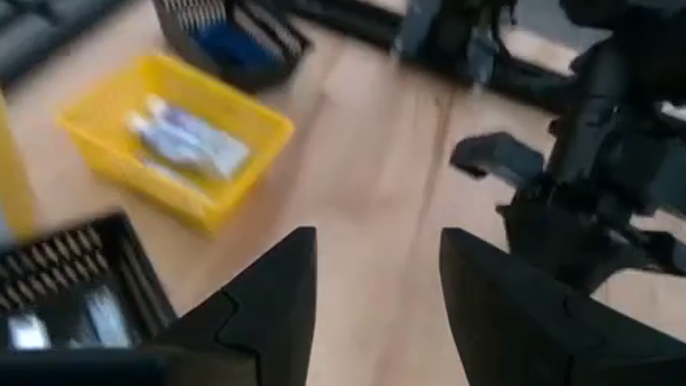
Aligning the TCP with the yellow bin @ (125, 167) requires a shift to the left.
The approach-axis offset between the TCP and the yellow bin @ (125, 167) is 10.0 inches.
